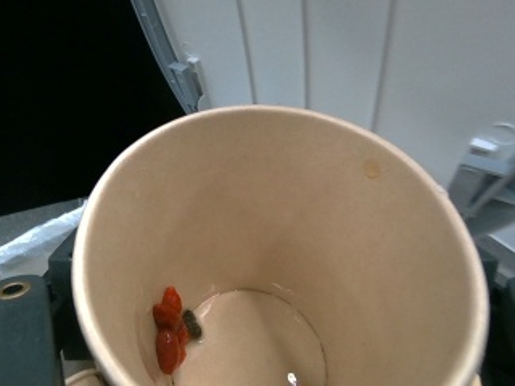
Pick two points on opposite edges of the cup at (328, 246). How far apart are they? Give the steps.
Physical size ≈ 7.6 cm
Opposite edges: (76, 246), (473, 246)
Size in pixels = 473 - 76 = 397 px
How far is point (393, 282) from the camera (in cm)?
8.7
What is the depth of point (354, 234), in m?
0.098
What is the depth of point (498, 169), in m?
0.110
